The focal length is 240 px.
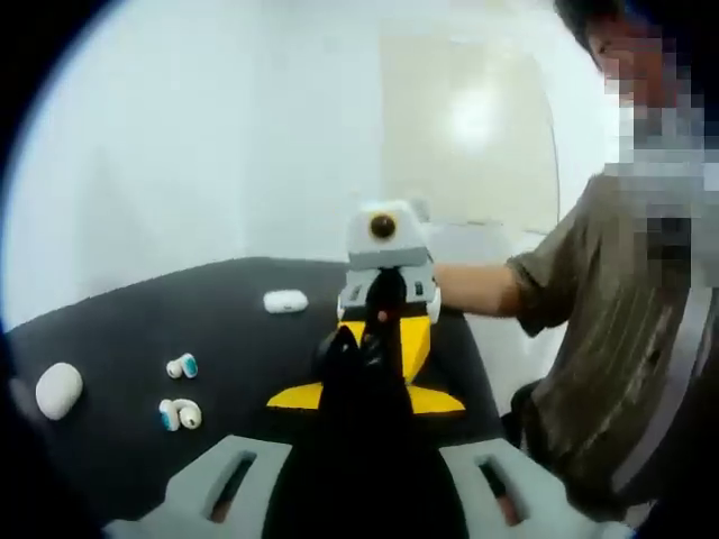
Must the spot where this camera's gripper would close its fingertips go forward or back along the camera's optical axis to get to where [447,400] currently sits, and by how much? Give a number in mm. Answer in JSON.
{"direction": "back", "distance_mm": 42}

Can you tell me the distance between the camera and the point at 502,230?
0.632 meters

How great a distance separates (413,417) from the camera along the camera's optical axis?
0.075m

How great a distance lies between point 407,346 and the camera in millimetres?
142

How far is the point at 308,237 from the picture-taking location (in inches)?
30.13

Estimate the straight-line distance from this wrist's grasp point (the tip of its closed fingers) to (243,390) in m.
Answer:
0.091

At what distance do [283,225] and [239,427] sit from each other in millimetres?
751

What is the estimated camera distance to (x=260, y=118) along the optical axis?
702 mm

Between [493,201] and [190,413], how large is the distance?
78.1 cm

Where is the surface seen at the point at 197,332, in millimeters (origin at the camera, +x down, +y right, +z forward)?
(62, -188, 209)

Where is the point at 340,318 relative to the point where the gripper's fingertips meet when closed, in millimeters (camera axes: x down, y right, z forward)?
(-18, -17, 58)

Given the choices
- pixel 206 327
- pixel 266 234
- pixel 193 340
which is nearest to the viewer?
pixel 193 340

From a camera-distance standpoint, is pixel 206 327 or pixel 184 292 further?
pixel 184 292

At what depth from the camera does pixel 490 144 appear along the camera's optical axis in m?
0.581

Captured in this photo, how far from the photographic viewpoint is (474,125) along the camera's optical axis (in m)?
0.577

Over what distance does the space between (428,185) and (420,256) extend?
511mm

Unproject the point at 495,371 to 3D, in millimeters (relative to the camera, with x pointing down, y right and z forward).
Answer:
(333, 455, 704)

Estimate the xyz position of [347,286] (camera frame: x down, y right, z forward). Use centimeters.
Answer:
(0.9, -1.8, 22.1)

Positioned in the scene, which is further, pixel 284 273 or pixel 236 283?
pixel 284 273

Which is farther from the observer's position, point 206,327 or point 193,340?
point 206,327

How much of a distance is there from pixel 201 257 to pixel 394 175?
0.653m

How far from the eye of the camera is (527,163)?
564mm

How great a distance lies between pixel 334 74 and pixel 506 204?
0.741 metres

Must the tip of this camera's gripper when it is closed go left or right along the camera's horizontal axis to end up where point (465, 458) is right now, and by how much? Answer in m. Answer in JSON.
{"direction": "right", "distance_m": 0.030}

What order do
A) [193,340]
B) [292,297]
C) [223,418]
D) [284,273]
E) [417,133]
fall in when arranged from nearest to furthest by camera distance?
[223,418]
[193,340]
[292,297]
[284,273]
[417,133]

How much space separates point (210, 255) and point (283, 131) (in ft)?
1.636

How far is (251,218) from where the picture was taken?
0.793 m
